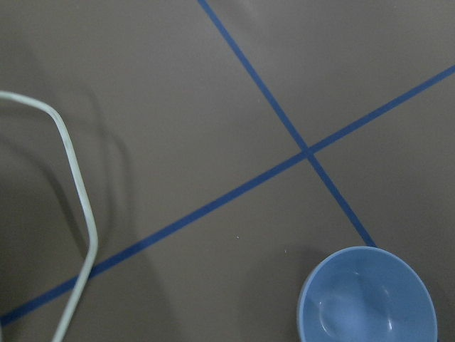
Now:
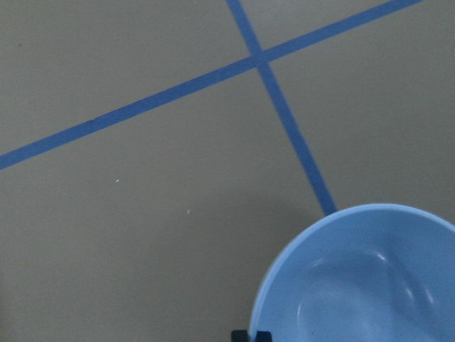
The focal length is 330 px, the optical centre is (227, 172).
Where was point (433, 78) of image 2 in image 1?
out of view
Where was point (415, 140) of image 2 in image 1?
out of view
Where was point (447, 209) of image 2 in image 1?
out of view
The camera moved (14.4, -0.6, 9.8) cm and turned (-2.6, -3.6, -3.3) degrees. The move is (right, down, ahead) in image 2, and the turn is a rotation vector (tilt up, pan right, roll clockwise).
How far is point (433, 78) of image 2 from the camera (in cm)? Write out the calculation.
Same point in image 1: out of view, so can't triangulate
Estimated depth ≈ 27.4 cm
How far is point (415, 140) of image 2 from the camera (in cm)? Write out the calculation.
Same point in image 1: out of view, so can't triangulate
Estimated depth ≈ 26.6 cm
